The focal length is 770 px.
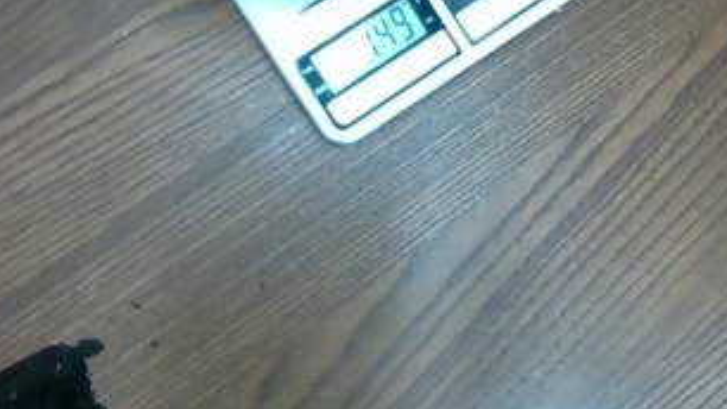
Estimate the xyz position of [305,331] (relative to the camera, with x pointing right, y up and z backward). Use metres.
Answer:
(-0.025, -0.057, -0.368)

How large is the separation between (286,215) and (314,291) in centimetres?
3.7

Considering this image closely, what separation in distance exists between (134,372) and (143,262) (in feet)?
0.16

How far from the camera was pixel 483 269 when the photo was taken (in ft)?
1.21

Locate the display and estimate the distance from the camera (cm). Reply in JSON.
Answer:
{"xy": [397, 39], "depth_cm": 35.3}

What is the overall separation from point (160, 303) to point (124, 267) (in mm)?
22

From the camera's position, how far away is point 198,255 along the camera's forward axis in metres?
0.37

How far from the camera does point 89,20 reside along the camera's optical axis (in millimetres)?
367

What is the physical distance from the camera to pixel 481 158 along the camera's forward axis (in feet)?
1.22

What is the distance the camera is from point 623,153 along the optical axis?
0.37 meters

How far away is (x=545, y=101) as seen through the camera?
1.217ft

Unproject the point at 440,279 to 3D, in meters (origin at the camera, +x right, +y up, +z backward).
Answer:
(0.038, -0.035, -0.369)

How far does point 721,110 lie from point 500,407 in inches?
7.28

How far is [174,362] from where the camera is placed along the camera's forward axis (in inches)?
14.43

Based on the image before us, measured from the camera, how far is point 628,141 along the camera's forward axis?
37.2 cm
